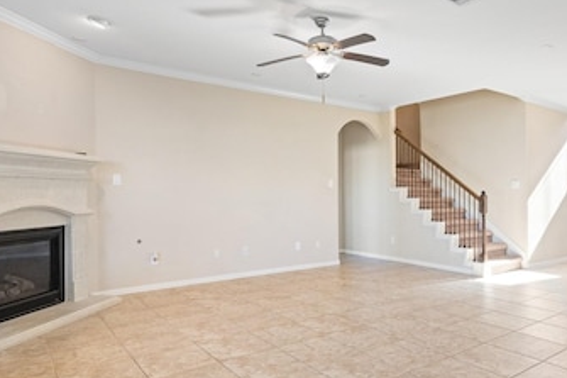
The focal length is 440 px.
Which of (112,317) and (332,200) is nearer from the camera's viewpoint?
(112,317)

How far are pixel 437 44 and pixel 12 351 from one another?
4.93 m

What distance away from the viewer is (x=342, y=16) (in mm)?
4050

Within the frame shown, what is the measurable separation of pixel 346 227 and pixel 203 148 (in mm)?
3997

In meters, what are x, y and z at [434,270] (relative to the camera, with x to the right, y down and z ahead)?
(2.57, 1.37, 7.14)

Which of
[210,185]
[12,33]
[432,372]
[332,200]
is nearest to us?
[432,372]

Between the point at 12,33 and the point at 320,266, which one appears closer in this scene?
the point at 12,33

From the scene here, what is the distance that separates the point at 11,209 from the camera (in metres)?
4.44

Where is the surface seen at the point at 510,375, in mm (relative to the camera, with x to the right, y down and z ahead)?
(1631, 1332, 2943)

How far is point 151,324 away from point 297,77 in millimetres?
3729

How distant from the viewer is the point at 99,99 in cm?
572

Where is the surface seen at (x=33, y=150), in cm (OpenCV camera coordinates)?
(-230, -35, 446)

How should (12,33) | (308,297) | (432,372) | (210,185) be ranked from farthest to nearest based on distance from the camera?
(210,185)
(308,297)
(12,33)
(432,372)

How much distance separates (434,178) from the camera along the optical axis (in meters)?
8.67

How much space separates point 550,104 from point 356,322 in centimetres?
576

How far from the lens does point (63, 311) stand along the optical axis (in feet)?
15.6

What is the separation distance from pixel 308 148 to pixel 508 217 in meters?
3.69

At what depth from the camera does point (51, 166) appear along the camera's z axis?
4.85 metres

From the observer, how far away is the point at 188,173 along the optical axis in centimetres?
631

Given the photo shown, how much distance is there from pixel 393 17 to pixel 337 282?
3742mm

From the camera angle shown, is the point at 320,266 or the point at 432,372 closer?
the point at 432,372

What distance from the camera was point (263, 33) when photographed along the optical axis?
15.0 feet

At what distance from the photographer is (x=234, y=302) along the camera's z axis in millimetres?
5306
